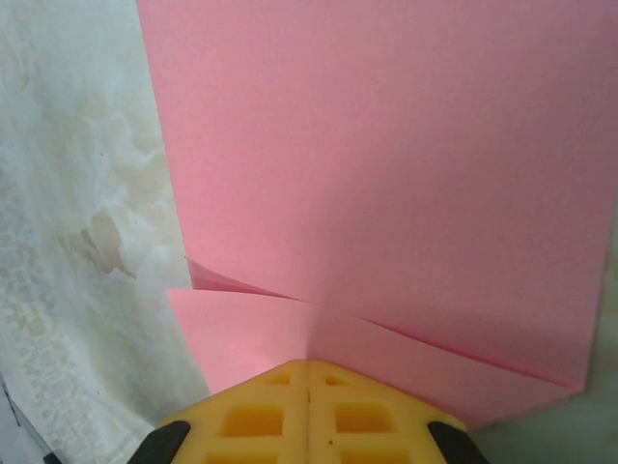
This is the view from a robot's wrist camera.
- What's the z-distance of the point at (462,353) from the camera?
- Depth: 6.6 cm.
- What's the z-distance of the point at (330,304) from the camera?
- Depth: 8.1 cm.
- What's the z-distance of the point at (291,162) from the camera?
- Depth: 7.8 cm.
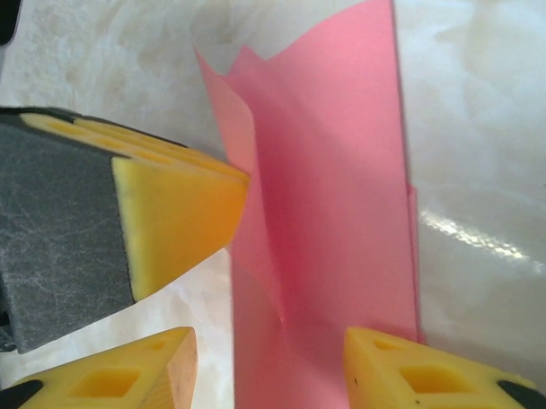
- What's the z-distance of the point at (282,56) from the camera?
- Depth: 13.1 cm.
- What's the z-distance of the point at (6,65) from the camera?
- Depth: 43.1 cm.
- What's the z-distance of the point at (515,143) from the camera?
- Depth: 8.1 cm.
